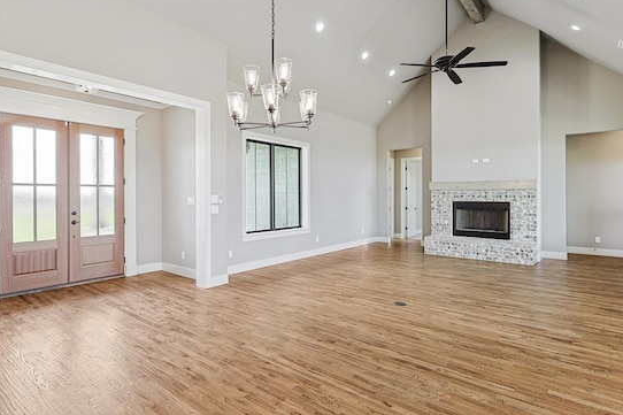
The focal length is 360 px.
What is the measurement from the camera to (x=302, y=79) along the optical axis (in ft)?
22.5

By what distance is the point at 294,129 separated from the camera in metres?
7.27

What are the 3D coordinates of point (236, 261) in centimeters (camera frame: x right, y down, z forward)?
(-133, 94, 616)

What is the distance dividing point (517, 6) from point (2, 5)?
24.7ft

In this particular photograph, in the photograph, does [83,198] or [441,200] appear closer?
[83,198]

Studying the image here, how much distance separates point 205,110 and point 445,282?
4423 mm

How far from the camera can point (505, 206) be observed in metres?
7.52

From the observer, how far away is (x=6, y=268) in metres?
4.61

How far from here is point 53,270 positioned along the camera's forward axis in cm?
504

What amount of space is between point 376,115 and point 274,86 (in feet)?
20.7

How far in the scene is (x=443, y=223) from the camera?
8220 millimetres

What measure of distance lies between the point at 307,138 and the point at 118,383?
19.7ft

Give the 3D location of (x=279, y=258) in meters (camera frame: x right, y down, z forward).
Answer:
(-0.64, 1.00, 7.05)

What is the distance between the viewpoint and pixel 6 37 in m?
3.11

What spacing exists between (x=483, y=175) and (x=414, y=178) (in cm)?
405

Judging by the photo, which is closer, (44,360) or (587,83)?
(44,360)

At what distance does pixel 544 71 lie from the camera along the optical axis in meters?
7.66

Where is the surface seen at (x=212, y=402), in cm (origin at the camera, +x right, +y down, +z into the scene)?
(-65, 127, 230)

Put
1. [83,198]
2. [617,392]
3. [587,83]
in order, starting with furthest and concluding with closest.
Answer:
[587,83] > [83,198] > [617,392]

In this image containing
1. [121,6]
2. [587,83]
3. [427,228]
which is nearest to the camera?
[121,6]

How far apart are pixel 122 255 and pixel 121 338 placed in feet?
9.62

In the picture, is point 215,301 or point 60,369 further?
point 215,301

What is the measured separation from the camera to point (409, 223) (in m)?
11.3
